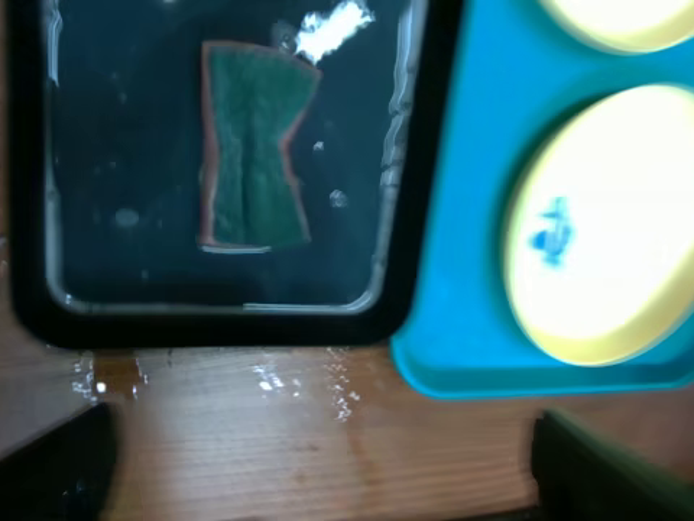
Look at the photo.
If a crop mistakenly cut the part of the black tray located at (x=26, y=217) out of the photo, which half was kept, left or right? Right.
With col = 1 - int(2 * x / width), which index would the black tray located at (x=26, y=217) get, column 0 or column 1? Column 1.
